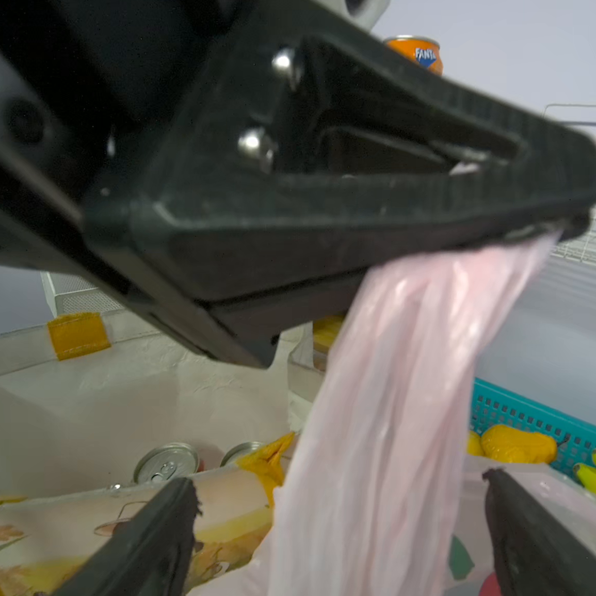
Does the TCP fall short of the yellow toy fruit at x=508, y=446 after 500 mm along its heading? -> nope
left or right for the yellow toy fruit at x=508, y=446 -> right
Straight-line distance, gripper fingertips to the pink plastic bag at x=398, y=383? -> 0.047 m
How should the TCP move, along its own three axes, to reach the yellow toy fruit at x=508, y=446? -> right 0.212 m / down 0.255 m / forward 0.233 m
